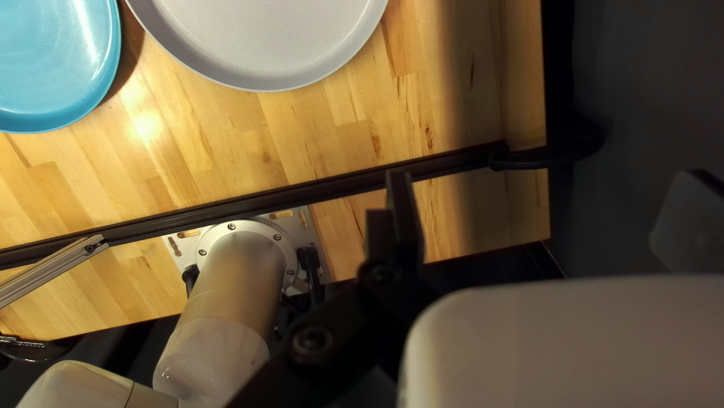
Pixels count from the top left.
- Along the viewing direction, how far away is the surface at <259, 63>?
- 443mm
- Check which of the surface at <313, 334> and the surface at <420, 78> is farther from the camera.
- The surface at <420, 78>
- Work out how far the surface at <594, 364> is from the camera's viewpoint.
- 65mm
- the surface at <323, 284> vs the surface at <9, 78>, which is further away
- The surface at <323, 284>
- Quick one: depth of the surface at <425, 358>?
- 70mm
